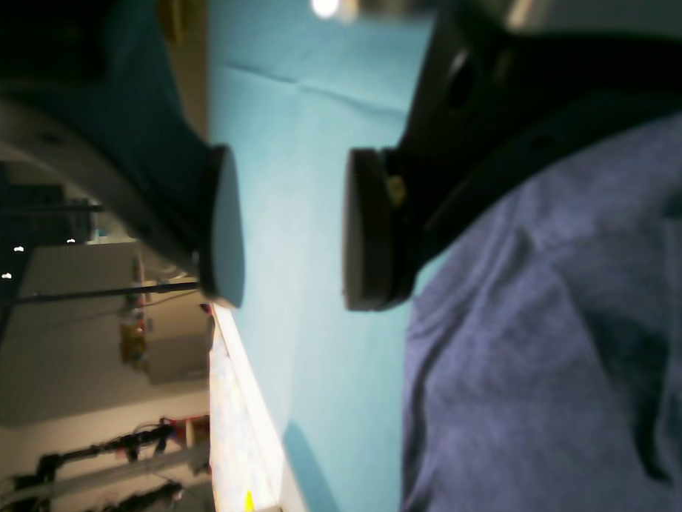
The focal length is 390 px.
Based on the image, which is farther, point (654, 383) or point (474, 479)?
point (474, 479)

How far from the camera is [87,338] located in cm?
431.1

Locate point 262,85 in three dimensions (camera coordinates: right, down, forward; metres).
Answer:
(-0.107, -0.233, 0.524)

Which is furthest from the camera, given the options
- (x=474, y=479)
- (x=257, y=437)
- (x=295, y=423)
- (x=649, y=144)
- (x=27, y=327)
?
(x=27, y=327)

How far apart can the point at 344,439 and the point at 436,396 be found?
0.173 meters

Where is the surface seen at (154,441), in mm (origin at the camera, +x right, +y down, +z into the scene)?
(-824, 826, 1667)

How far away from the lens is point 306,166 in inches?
16.50

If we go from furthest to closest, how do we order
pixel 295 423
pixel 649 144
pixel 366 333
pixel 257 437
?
pixel 257 437
pixel 295 423
pixel 366 333
pixel 649 144

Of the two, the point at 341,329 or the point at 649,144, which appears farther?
the point at 341,329

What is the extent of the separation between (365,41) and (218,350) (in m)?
0.947

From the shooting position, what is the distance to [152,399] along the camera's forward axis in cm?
415.3

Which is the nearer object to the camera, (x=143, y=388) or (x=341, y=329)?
(x=341, y=329)

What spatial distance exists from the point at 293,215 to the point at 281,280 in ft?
0.359

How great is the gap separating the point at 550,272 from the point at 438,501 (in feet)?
0.583

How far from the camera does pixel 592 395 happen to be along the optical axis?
0.179 meters

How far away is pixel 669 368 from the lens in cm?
15.4

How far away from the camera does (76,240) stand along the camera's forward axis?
4597 millimetres

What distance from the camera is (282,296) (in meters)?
0.529

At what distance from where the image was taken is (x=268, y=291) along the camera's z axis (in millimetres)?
590

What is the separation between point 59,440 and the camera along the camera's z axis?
3443 millimetres

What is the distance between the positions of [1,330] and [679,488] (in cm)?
540.8

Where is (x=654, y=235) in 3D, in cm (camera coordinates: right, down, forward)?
(10.9, -0.7, 15.4)

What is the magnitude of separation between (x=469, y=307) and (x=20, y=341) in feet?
17.352
